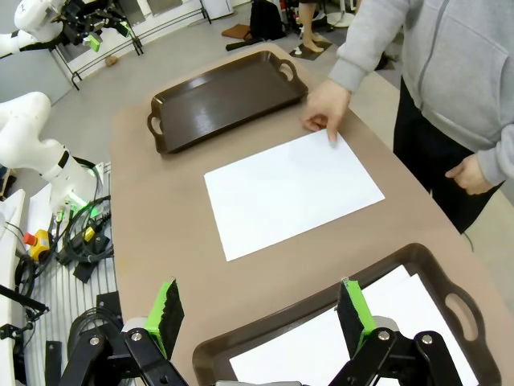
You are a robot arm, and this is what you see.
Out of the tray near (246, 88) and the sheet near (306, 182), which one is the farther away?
tray
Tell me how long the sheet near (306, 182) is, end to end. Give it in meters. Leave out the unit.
0.296
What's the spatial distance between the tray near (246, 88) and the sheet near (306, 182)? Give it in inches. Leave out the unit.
14.2
